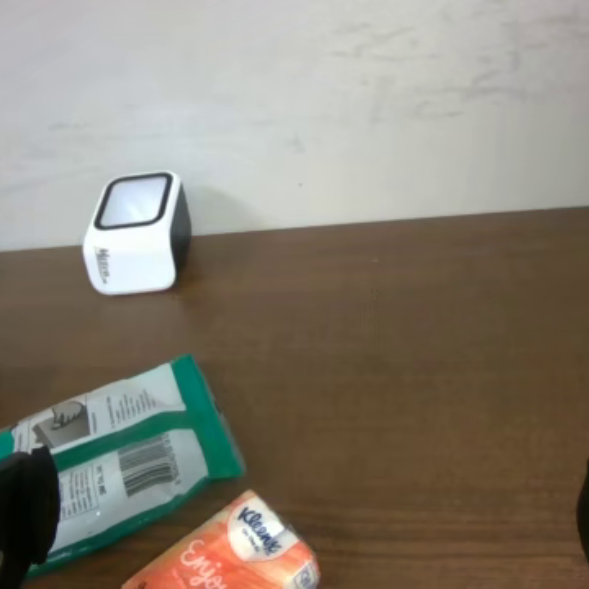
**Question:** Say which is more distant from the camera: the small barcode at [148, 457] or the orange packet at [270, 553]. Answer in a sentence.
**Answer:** Of the small barcode at [148, 457] and the orange packet at [270, 553], the more remote from the camera is the small barcode.

